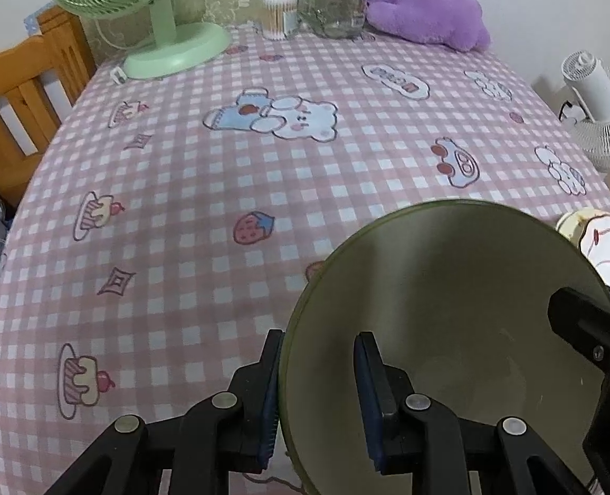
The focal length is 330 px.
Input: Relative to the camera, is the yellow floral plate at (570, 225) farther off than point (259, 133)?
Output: no
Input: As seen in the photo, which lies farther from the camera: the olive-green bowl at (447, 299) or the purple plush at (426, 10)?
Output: the purple plush
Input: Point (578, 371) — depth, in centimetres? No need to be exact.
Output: 9 cm
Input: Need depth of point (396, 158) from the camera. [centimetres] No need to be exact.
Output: 28 cm
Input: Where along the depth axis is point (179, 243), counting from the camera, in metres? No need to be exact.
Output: 0.23 m
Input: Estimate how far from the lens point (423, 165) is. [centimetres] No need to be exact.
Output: 27 cm
